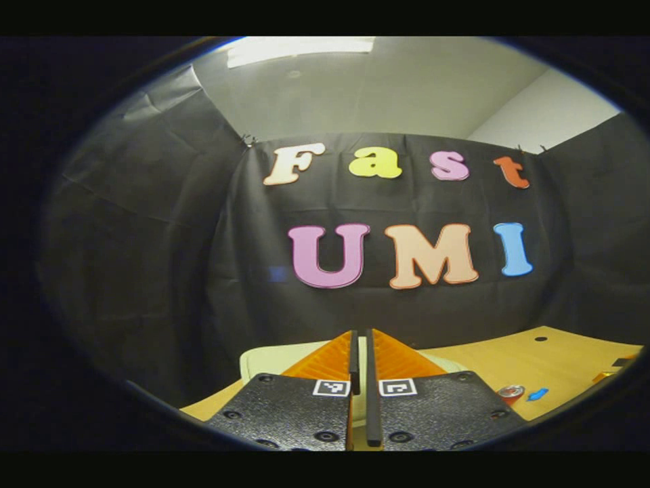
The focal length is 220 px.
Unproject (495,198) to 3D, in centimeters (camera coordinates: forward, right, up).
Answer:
(68.9, 73.5, 23.6)

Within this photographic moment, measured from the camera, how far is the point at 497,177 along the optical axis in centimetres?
70.2

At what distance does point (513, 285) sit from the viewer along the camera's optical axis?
0.597 m

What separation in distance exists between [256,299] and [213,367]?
0.507m

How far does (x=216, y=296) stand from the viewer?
0.849 meters

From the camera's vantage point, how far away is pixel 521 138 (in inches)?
36.71

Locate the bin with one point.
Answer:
(266, 358)

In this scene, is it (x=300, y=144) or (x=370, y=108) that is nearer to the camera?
(x=300, y=144)

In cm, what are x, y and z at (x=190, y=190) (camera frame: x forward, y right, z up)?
(70.1, -55.0, 23.6)

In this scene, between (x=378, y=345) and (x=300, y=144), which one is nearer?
(x=378, y=345)

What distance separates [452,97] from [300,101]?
4.827ft

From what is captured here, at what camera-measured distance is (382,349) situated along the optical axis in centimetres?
10.8

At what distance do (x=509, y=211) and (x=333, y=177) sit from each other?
808 mm

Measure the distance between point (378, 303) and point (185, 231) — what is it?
31.72 inches

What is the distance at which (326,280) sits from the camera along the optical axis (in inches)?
30.67

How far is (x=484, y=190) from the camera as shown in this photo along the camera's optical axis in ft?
2.325

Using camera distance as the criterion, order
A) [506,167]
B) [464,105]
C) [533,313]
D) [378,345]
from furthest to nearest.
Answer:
1. [464,105]
2. [506,167]
3. [533,313]
4. [378,345]

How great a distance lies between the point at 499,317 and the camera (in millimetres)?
593
